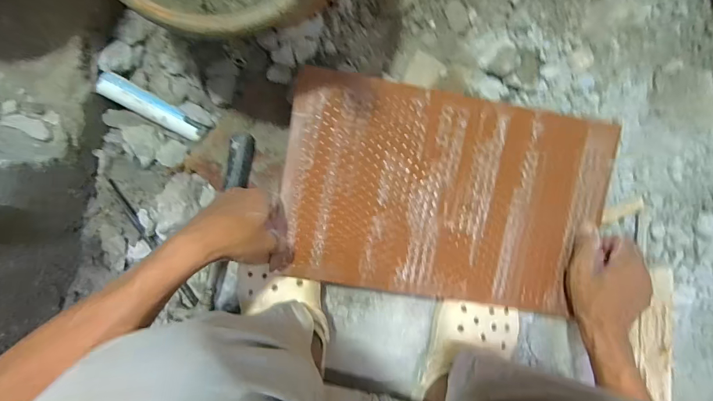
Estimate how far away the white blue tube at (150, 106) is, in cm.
50.8
